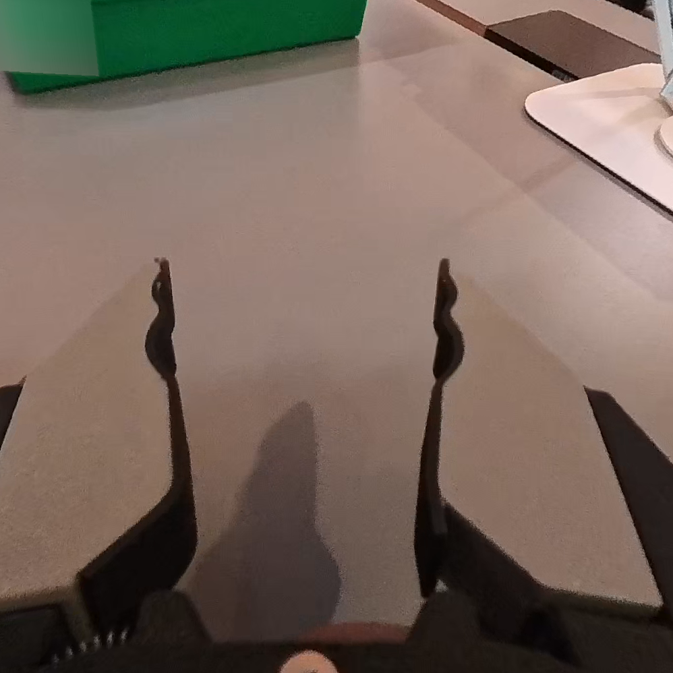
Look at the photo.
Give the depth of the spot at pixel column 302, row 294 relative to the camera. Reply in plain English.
That's 25.6 cm.
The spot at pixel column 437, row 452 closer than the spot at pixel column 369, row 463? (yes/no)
Yes.
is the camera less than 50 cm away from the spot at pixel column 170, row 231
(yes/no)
Yes.
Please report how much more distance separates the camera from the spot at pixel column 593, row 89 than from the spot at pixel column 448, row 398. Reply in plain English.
Looks like 31.4 cm.
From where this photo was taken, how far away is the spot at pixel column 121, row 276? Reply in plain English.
25.2 cm or so.
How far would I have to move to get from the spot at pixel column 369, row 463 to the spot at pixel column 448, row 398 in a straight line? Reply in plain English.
My estimate is 12.2 cm.
